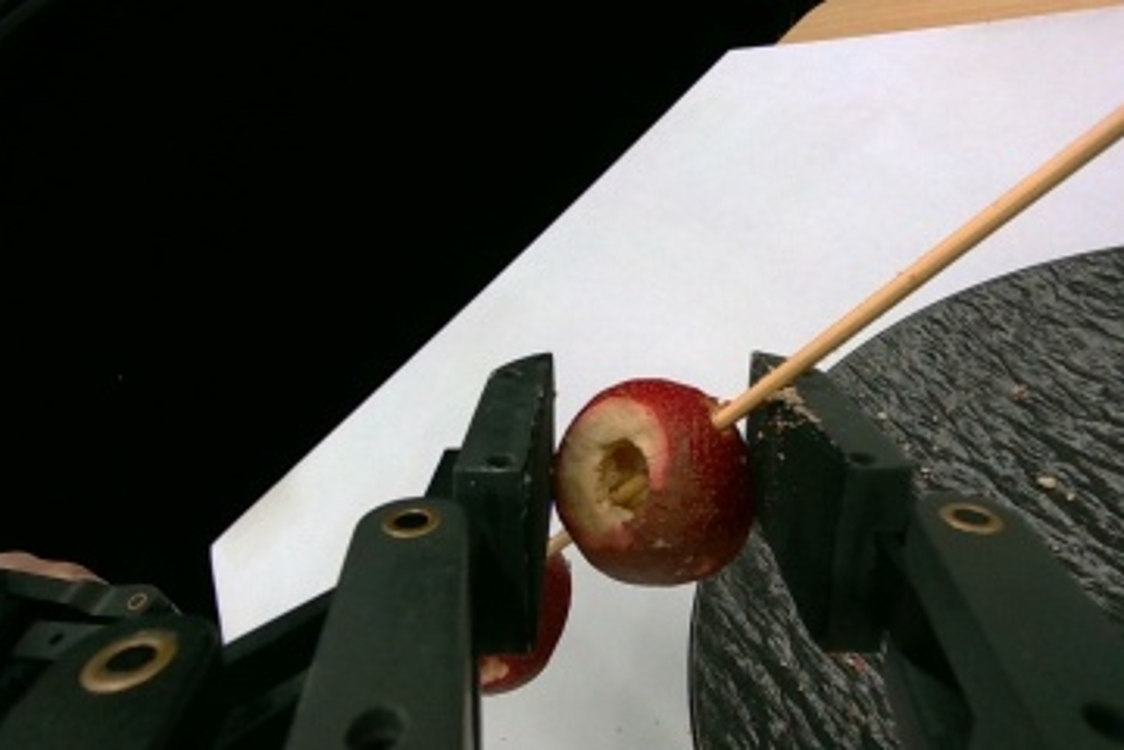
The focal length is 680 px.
<question>Verify: width of the red fruit at (x=650, y=476) > 10mm? Return a boolean.</question>
<answer>true</answer>
<question>What depth does the camera see the red fruit at (x=650, y=476) at? Tell me briefly.</question>
<answer>I'd estimate 84mm.</answer>
